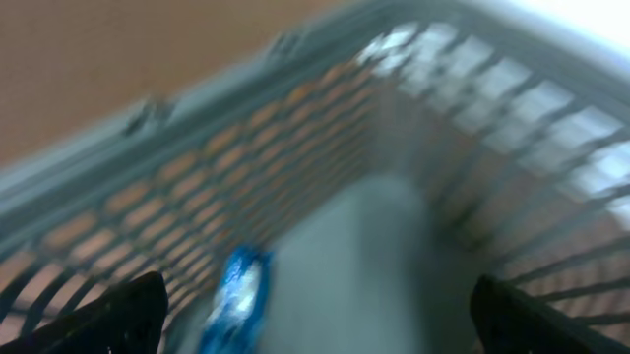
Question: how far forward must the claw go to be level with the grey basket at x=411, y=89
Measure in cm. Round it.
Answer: 25

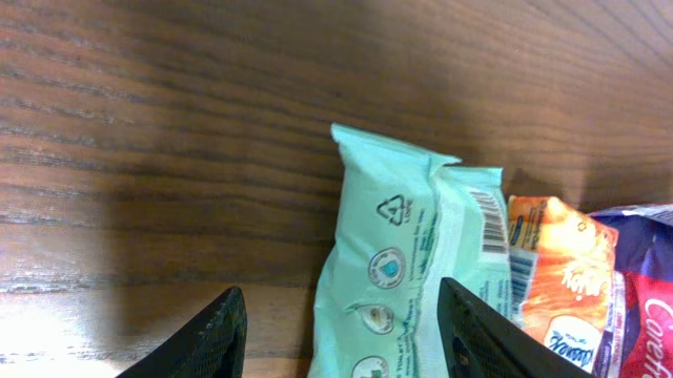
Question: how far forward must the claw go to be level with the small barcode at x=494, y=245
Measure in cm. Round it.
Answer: 3

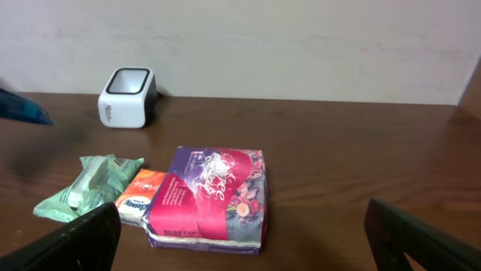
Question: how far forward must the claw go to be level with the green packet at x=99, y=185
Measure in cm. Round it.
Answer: 16

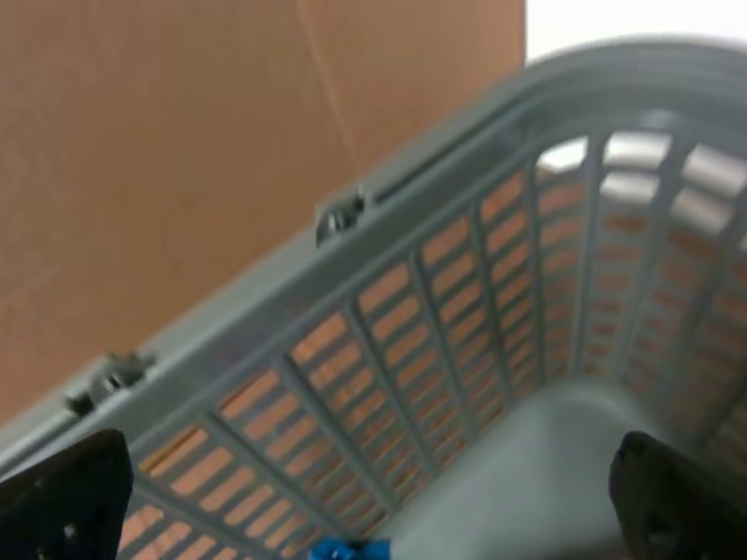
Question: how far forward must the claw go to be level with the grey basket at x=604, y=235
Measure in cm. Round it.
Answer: 17

